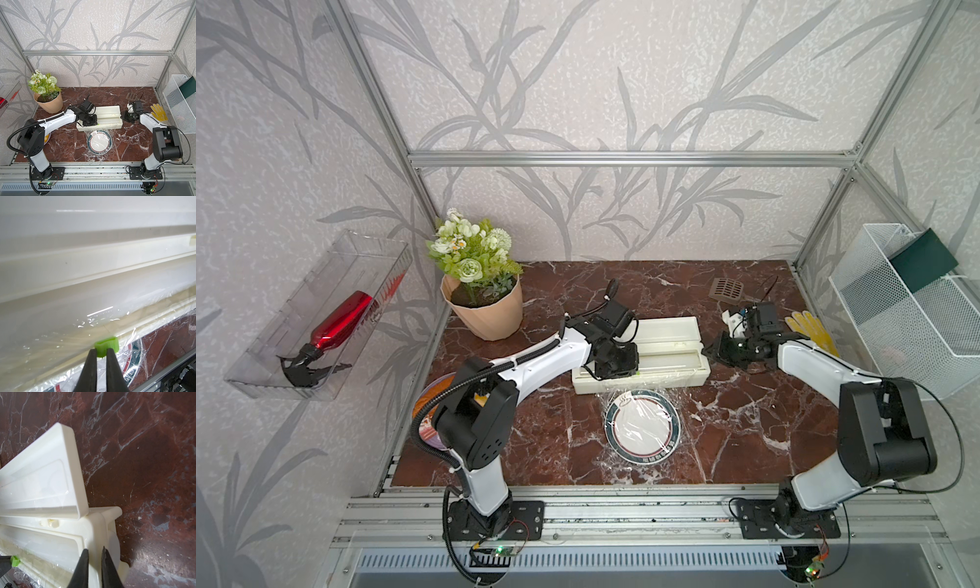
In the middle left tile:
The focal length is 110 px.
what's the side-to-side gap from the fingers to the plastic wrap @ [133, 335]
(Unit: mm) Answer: right 32 mm
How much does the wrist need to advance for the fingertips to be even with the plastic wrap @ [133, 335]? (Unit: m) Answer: 0.020 m
